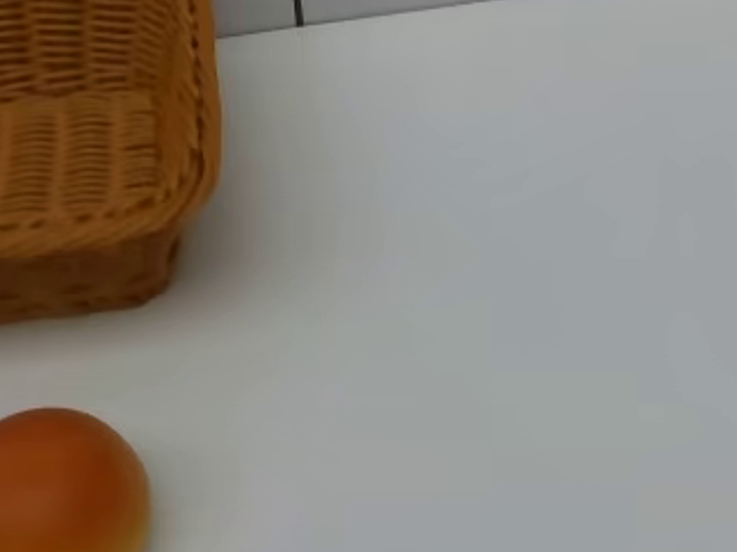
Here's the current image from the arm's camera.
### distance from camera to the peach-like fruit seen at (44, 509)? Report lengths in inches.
Approximately 16.4 in

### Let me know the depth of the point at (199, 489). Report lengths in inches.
Approximately 18.6 in

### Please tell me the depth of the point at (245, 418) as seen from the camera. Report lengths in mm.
Approximately 496 mm

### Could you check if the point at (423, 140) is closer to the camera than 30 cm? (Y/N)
N

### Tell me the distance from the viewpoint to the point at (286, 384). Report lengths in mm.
Approximately 506 mm

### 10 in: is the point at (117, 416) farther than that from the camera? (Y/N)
Y

